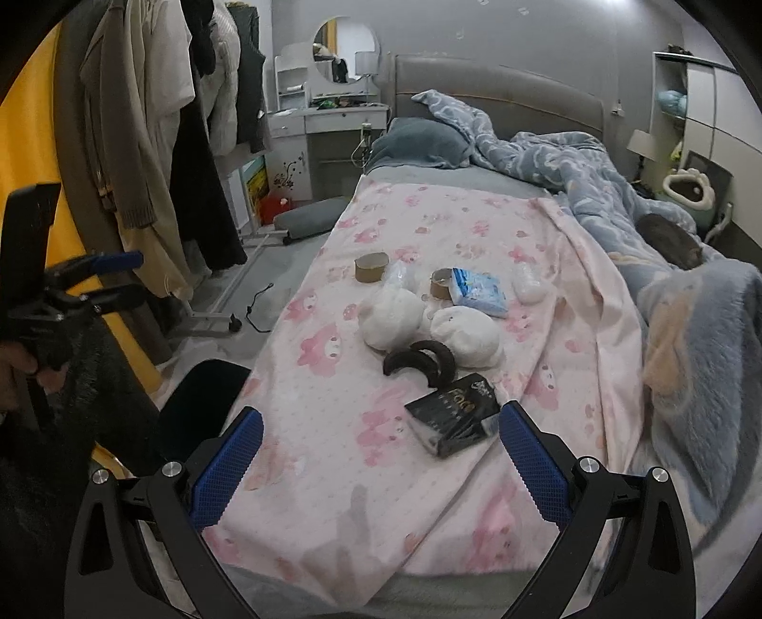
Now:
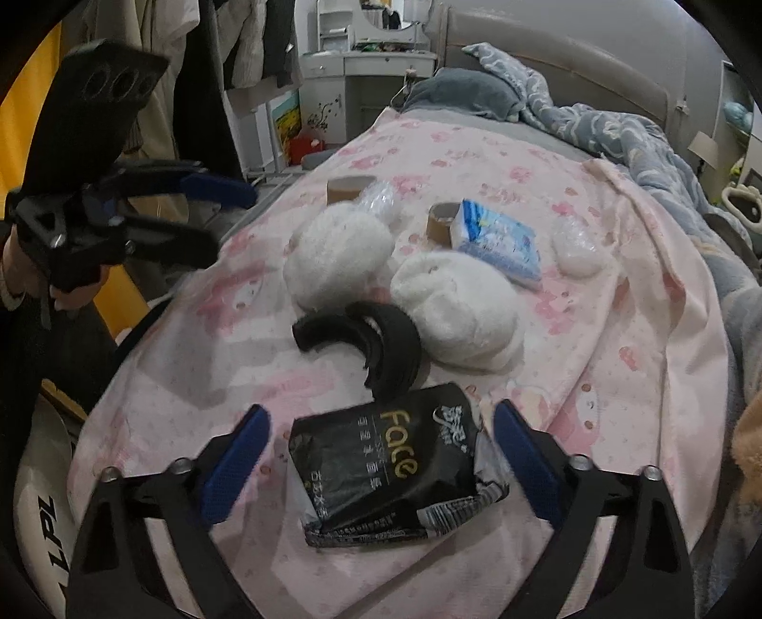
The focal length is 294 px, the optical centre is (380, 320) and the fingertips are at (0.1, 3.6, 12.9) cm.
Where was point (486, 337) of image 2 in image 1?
[486, 348]
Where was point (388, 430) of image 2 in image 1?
[454, 397]
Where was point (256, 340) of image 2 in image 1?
[355, 373]
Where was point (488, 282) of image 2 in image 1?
[480, 319]
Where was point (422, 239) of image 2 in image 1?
[429, 297]
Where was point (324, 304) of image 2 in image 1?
[395, 346]
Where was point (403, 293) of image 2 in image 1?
[439, 334]
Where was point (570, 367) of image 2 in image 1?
[532, 357]
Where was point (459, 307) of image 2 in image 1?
[471, 336]
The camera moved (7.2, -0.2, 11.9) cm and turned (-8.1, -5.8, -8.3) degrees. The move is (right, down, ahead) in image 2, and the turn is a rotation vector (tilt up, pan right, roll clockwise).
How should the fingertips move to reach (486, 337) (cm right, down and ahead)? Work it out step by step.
Same point in image 1: (486, 348)
Lens distortion: too large to triangulate
Estimated depth: about 12.7 cm
Right of the camera: about 4.9 cm
Down from the camera: about 0.7 cm
Offset = (right, down, depth) - fingertips = (4.9, 0.7, 12.7) - (0.1, 3.6, 12.9) = (4.8, -2.9, -0.2) cm
Between the fingers? no
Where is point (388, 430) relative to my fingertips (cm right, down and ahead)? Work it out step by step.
Same point in image 1: (454, 397)
Lens distortion: too large to triangulate
Estimated depth: about 10.3 cm
Right of the camera = (x - centre x) * depth / focal length = (388 - 380) * 10.3 / 294 = 0.3 cm
Down from the camera = (y - centre y) * depth / focal length = (430 - 320) * 10.3 / 294 = 3.9 cm
Offset = (right, down, depth) - fingertips = (0.3, 3.9, 10.3) - (0.1, 3.6, 12.9) = (0.2, 0.3, -2.6) cm
Between the fingers? maybe
